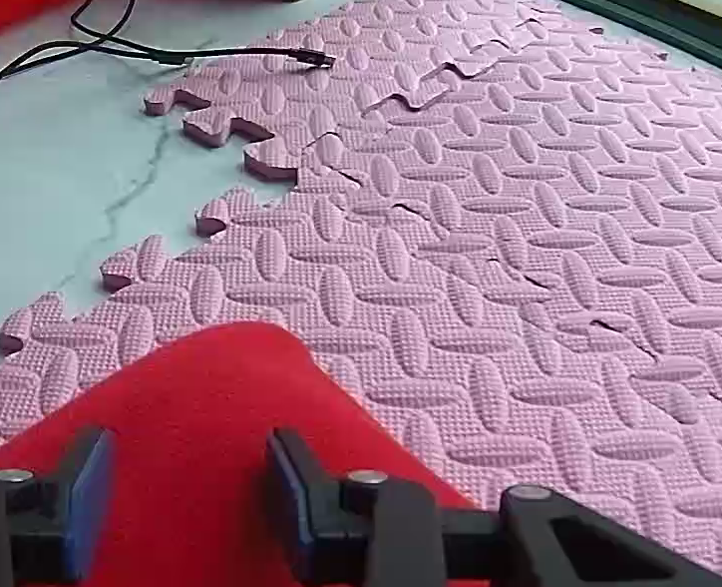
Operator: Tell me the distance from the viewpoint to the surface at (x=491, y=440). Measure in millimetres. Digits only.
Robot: 264
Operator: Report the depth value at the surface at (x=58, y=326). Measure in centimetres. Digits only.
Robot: 29.5
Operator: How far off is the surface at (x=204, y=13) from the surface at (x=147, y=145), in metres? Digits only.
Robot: 0.198
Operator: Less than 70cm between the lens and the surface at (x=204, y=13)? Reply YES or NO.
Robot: YES.
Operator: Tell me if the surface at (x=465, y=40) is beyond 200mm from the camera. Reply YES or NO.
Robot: YES.
